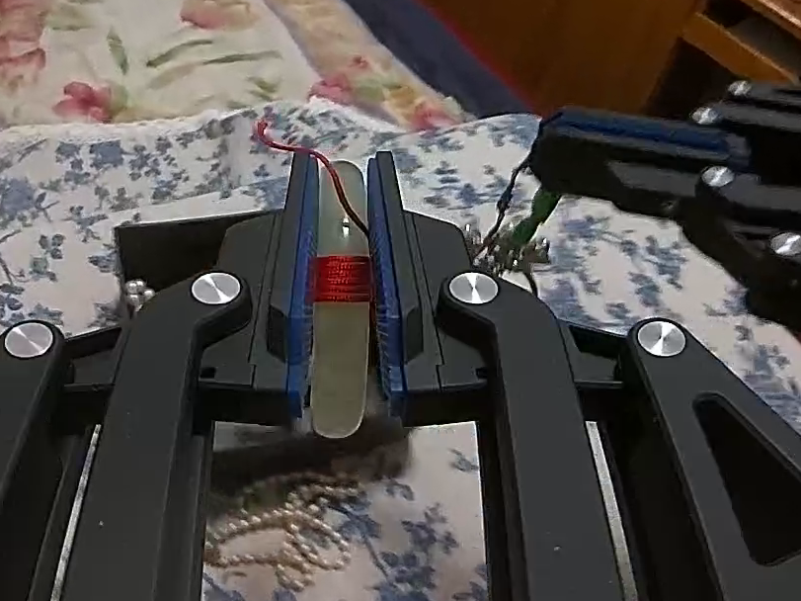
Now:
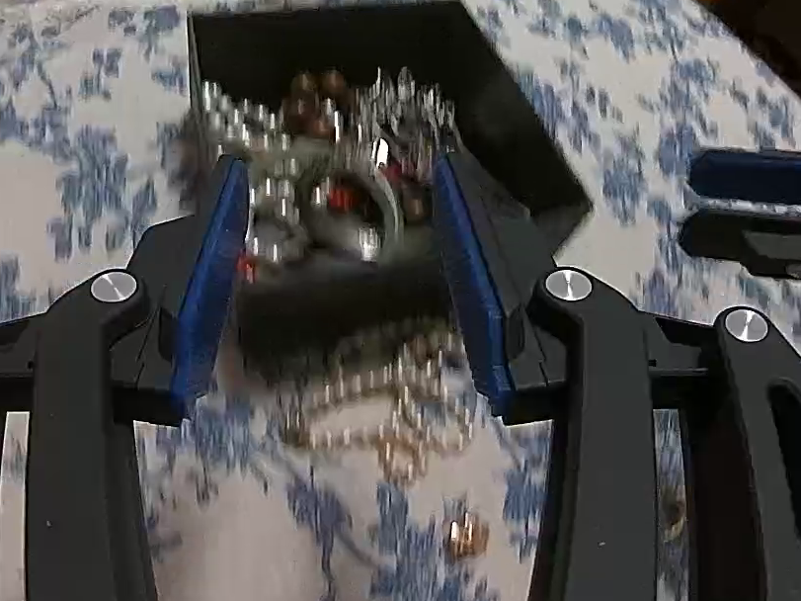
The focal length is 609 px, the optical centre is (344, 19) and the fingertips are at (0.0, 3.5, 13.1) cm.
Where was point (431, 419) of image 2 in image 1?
[315, 544]
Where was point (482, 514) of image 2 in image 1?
out of view
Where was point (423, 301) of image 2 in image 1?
[310, 459]
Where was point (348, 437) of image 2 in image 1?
[249, 557]
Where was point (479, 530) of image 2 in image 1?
out of view
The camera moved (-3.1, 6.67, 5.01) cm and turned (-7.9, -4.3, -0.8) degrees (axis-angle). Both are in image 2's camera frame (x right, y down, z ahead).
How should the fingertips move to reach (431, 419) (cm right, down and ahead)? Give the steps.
In image 1: (315, 544)
Lens distortion: too large to triangulate
Depth: about 18.2 cm
Right of the camera: about 3.1 cm
Down from the camera: about 14.3 cm
Offset = (right, down, depth) - fingertips = (3.1, 14.3, 18.2) - (0.0, 3.5, 13.1) = (3.1, 10.8, 5.1) cm
If I closed now, would that point be between the fingertips? no
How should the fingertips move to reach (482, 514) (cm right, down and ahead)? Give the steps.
In image 1: out of view, so can't triangulate
Depth: about 15.3 cm
Right of the camera: about 4.7 cm
Down from the camera: about 17.0 cm
Offset = (right, down, depth) - fingertips = (4.7, 17.0, 15.3) - (0.0, 3.5, 13.1) = (4.7, 13.5, 2.2) cm
If I closed now, would that point be between the fingertips? no
